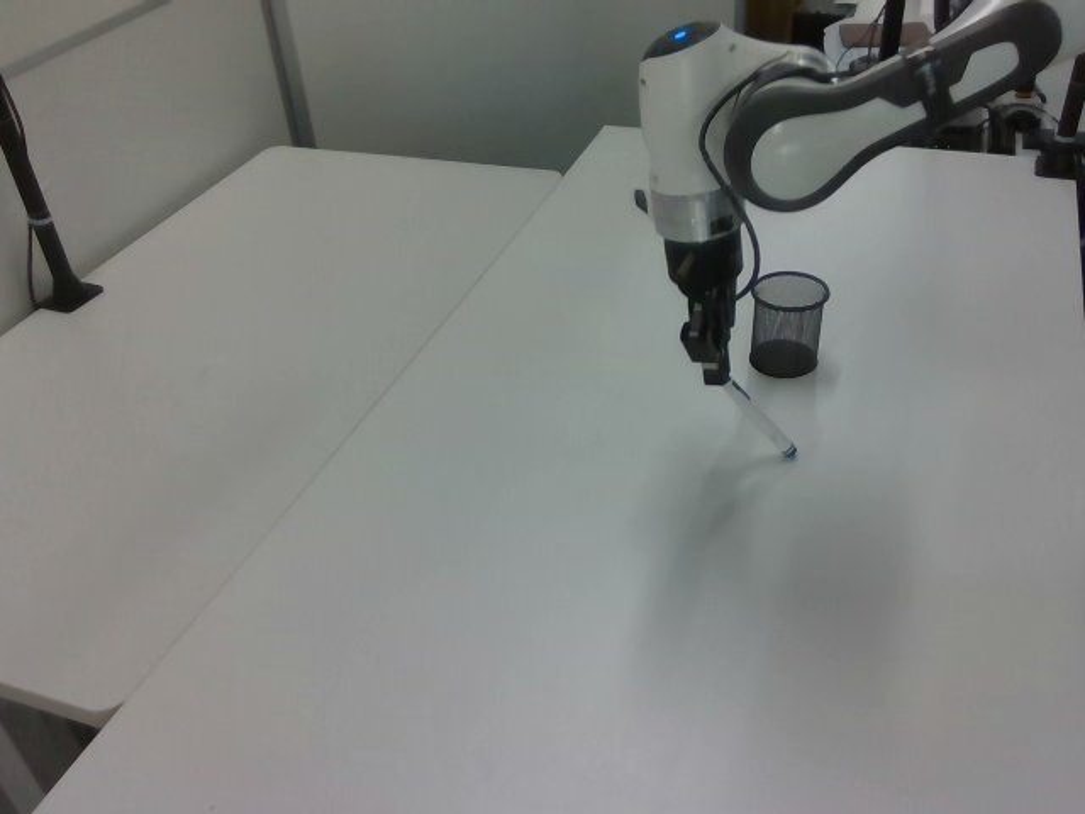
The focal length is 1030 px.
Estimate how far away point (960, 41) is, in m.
0.767
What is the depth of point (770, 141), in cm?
80.6
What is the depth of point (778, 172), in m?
0.815
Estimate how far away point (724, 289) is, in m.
1.036
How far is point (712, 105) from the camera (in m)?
0.889
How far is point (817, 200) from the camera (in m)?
0.843
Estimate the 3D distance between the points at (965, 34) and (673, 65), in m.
0.229
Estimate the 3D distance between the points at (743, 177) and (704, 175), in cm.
9.1
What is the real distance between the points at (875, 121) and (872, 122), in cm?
0.3
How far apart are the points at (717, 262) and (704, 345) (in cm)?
8.2
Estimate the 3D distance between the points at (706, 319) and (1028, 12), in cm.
37.9
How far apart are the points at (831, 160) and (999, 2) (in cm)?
16.1
